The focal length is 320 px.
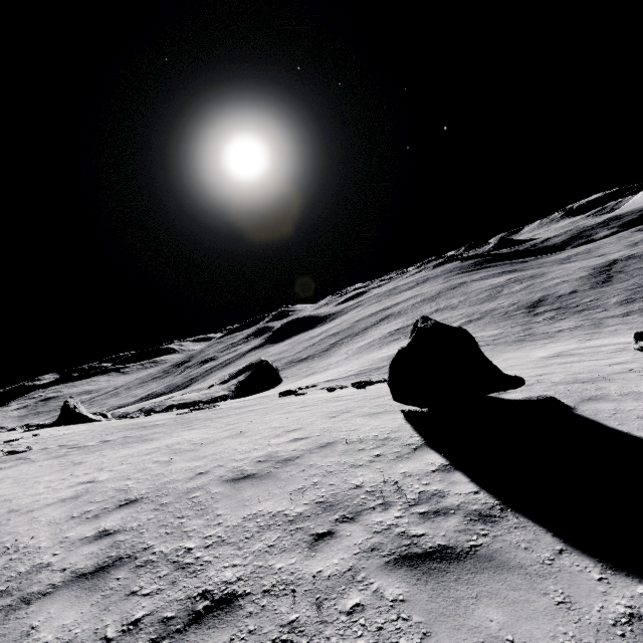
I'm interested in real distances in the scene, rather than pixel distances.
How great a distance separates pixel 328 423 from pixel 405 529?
535 centimetres

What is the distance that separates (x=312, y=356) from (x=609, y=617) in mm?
69373

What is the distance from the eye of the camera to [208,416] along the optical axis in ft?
54.8

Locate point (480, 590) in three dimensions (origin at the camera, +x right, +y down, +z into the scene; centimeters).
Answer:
(144, 242, 290)

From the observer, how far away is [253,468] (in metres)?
6.79

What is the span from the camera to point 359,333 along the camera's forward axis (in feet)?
247

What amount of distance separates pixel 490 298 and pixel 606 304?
71.9ft

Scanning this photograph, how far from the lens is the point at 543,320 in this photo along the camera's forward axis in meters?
31.2

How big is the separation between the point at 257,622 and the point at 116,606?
6.10 ft

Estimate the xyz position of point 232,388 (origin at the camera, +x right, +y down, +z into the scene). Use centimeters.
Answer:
(-1290, 970, 4666)

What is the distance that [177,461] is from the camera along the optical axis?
28.0 ft

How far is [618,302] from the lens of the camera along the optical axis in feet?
98.4

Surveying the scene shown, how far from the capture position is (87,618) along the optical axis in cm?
356

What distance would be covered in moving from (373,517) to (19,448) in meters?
20.3

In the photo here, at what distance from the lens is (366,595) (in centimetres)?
310

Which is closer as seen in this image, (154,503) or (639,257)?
(154,503)

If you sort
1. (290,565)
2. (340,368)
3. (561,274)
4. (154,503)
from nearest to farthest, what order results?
(290,565), (154,503), (340,368), (561,274)

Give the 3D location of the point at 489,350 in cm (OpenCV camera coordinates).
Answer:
(1206, 205, 2303)

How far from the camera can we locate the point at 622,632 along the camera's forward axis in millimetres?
2348

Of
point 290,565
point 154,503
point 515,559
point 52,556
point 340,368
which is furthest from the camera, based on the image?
point 340,368

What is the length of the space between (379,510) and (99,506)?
5.80 meters

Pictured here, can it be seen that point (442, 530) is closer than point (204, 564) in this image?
Yes

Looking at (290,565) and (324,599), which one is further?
(290,565)
